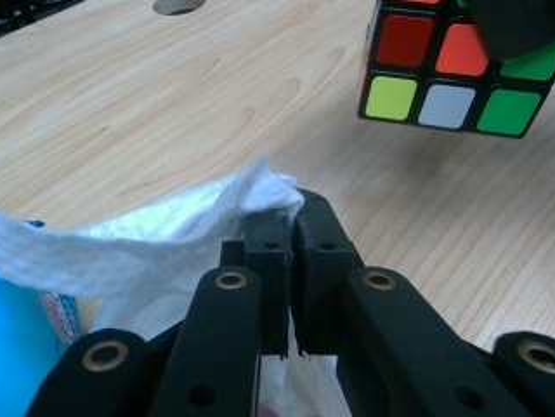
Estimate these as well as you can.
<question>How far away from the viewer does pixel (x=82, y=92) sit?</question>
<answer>10.3 in</answer>
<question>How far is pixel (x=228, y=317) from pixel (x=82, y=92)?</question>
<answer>10.4 in</answer>
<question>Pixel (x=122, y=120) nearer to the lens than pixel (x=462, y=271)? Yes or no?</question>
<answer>no</answer>
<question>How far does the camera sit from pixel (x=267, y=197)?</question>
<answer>3.7 in</answer>
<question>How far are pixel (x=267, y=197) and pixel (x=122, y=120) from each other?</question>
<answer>7.3 in</answer>
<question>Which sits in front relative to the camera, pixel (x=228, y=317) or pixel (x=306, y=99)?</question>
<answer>pixel (x=228, y=317)</answer>
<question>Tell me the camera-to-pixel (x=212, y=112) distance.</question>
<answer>9.5 in</answer>
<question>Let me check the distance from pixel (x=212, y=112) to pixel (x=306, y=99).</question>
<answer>2.4 in</answer>
